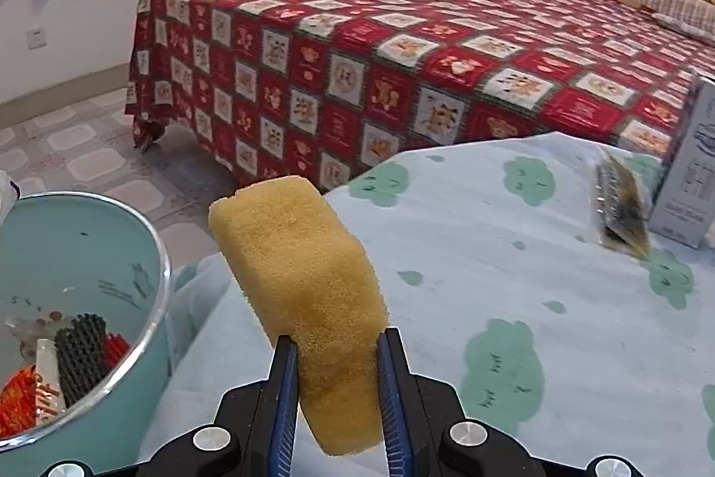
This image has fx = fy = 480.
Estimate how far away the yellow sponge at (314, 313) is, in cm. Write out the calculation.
Real size ≈ 3.2 cm
Edges: (268, 337), (378, 282)
Size in pixels = √((378 - 268)² + (337 - 282)²) = 123 px
Depth = focal length · real size / size in pixels = 480 · 3.2 / 123 = 12.5 cm
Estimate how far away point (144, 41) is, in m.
1.29
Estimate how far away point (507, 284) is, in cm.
26.3
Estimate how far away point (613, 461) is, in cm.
6.3
